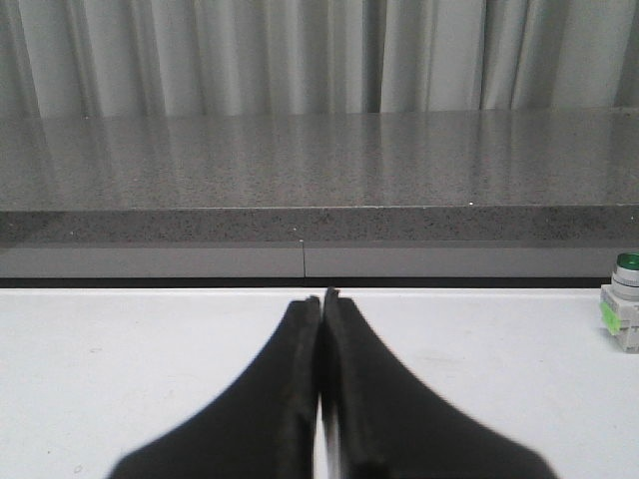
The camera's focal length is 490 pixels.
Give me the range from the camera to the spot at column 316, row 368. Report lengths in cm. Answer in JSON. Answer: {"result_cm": 9.9}
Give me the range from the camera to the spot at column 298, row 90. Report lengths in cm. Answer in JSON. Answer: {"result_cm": 109.0}
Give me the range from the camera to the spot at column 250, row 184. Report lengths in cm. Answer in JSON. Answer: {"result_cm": 61.0}
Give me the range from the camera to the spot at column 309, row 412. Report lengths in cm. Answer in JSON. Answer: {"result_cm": 7.9}
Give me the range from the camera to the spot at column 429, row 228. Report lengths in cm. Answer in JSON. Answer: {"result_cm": 51.5}
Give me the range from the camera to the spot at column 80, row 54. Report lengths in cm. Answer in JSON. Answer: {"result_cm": 113.2}
